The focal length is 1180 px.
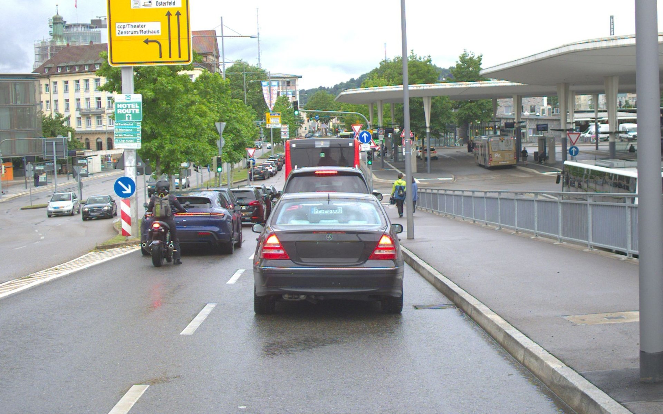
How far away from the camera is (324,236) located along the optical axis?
12.6 meters

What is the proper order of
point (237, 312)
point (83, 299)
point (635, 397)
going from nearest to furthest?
1. point (635, 397)
2. point (237, 312)
3. point (83, 299)

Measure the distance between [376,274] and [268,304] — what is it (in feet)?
4.89

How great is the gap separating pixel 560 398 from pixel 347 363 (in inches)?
82.5

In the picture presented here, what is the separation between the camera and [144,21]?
32.8 m

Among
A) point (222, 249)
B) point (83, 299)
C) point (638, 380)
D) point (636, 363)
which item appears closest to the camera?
point (638, 380)

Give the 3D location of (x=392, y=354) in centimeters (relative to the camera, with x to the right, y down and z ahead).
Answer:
(56, 134, 1049)

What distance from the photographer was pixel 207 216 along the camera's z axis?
25.0m

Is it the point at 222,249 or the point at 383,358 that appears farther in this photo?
the point at 222,249

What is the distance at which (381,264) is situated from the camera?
41.5ft

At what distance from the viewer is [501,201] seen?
3207 centimetres

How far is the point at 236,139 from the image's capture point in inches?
2824

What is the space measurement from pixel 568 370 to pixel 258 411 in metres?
2.35

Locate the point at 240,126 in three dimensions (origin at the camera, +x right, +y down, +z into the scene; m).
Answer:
(-5.44, -4.64, 72.25)

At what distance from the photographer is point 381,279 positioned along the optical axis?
12.6 meters

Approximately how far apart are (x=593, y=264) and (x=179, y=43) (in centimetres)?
1800

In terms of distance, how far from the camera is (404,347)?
36.0 feet

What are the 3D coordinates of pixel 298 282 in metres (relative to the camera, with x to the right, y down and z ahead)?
(-0.33, 0.84, 12.58)

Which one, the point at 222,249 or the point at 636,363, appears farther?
the point at 222,249

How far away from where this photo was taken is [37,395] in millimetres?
8356

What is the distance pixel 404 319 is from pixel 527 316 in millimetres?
1602

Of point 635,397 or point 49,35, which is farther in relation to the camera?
point 49,35

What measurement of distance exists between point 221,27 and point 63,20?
14.2 feet
